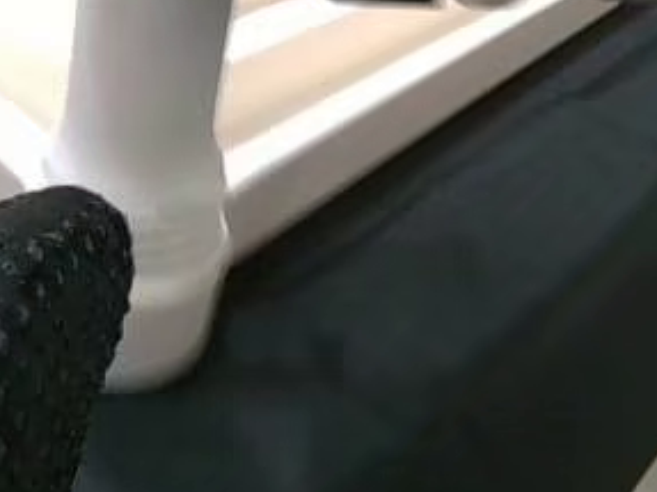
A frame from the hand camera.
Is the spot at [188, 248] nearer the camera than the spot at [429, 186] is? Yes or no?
Yes

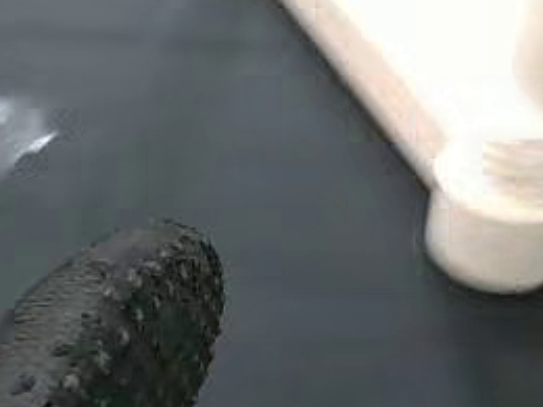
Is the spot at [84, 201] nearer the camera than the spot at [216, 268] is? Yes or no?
No

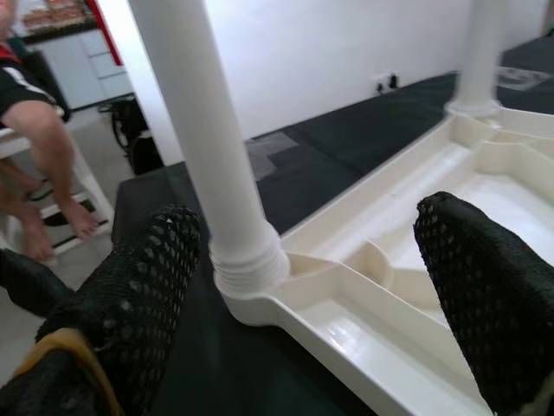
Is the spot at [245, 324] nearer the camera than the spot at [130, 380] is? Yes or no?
No

